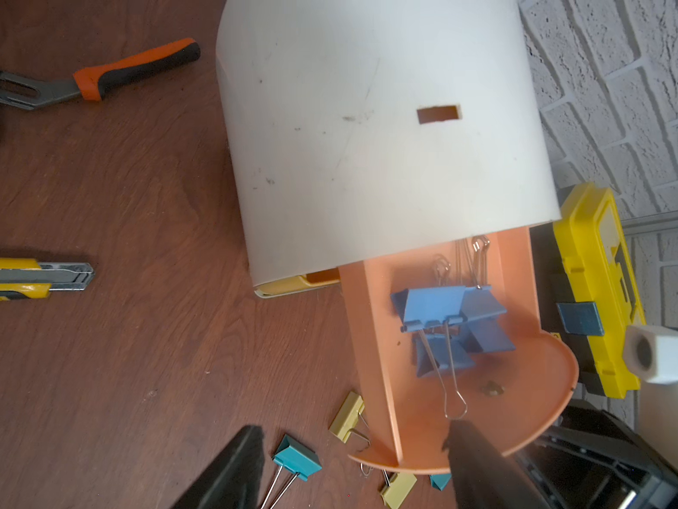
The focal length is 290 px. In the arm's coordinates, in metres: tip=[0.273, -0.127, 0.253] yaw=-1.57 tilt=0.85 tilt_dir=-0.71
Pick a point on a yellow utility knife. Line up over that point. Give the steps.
Yellow utility knife: at (18, 277)
Where the gripper would land: (212, 349)
Error right in the picture ≈ -0.133 m
Error up in the picture ≈ 0.059 m
Picture right, in the arm's axes = (cos(yaw), sin(yaw)) = (cos(-1.57), sin(-1.57)) = (0.001, -1.000)
Picture up, in the arm's axes = (-sin(yaw), cos(yaw)) = (1.000, 0.001)
Move = error right × picture right + error up × picture up = -0.133 × (0.001, -1.000) + 0.059 × (1.000, 0.001) = (0.059, 0.133) m
New position = tip + move = (0.273, -0.127) + (0.059, 0.133) = (0.332, 0.006) m
Distance to move = √(0.059² + 0.133²) = 0.145 m
Lined up before the move (within 0.02 m)? 0.145 ≥ 0.02, so no
